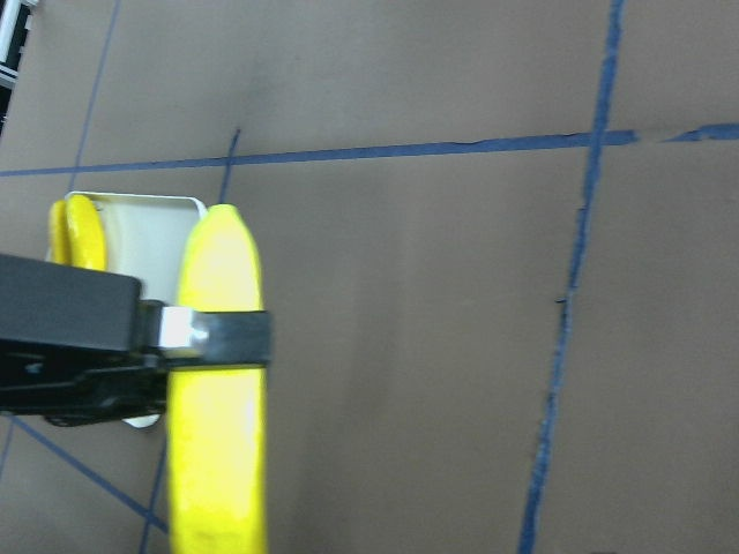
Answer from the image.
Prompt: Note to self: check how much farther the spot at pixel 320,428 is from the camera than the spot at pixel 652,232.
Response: 0.131 metres

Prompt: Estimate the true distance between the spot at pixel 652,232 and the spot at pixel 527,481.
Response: 0.177 metres

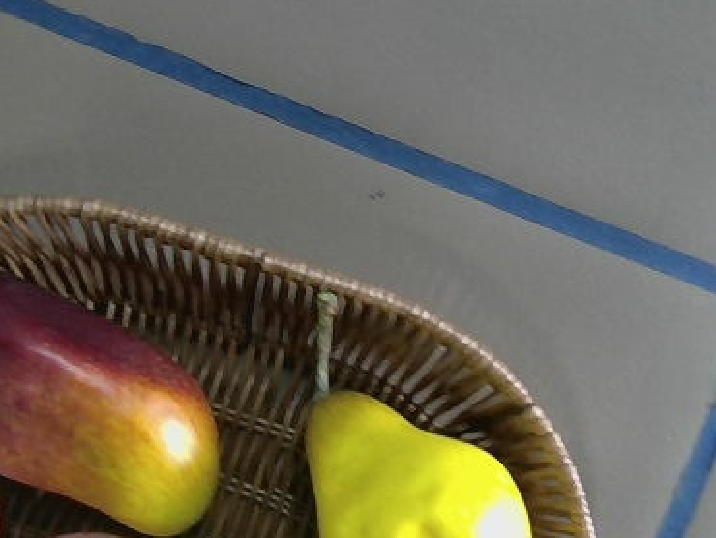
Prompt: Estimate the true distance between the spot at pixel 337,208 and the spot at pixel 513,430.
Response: 0.110 metres

